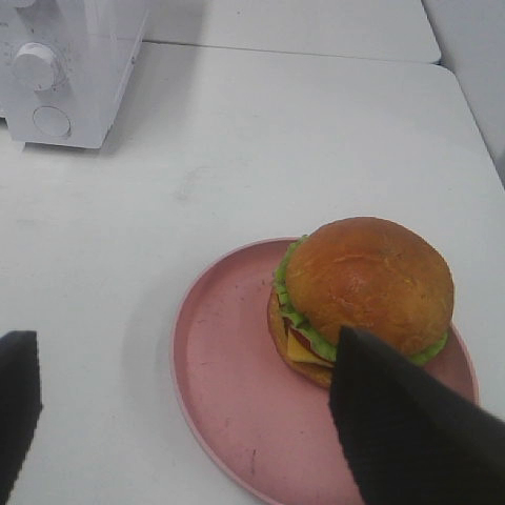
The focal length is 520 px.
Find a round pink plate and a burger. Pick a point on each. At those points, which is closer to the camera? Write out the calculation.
Round pink plate: pixel (227, 359), depth ≈ 38.8 cm
Burger: pixel (364, 289), depth ≈ 31.6 cm
Compare the depths: 31.6 < 38.8
Closer: burger
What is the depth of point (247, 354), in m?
0.392
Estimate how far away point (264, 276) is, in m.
0.433
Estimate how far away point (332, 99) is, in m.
0.626
